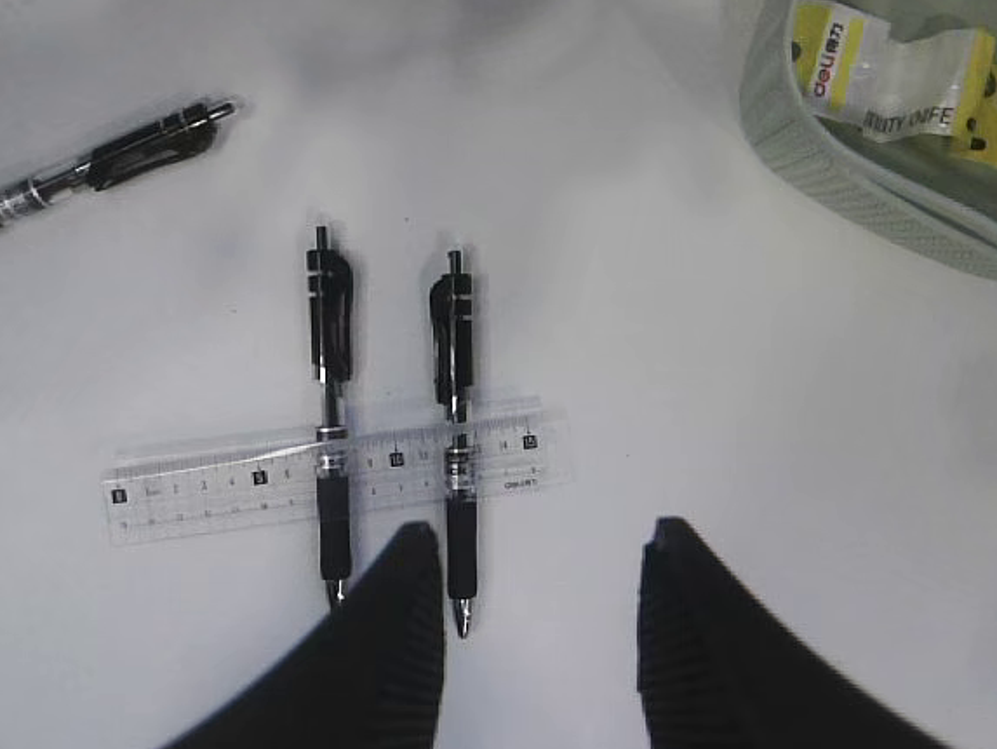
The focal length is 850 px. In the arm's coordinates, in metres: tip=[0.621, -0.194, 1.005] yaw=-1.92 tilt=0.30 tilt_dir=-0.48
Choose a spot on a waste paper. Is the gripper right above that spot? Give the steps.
Waste paper: pixel (909, 89)
Spot straight below the gripper: (505, 359)
Gap right in the image ≈ 0.152 m
Gap up in the image ≈ 0.101 m
Image right, in the arm's axes = (cos(yaw), sin(yaw)) = (cos(-1.92), sin(-1.92)) = (-0.342, -0.940)
Image up, in the arm's axes = (-sin(yaw), cos(yaw)) = (0.940, -0.342)
Move = gap right × image right + gap up × image up = 0.152 × (-0.342, -0.940) + 0.101 × (0.940, -0.342) = (0.043, -0.177) m
Target = tip + move = (0.621, -0.194) + (0.043, -0.177) = (0.664, -0.371) m
Distance to move = √(0.043² + (-0.177)²) = 0.182 m
Lined up (within 0.02 m)? 0.182 ≥ 0.02, so no
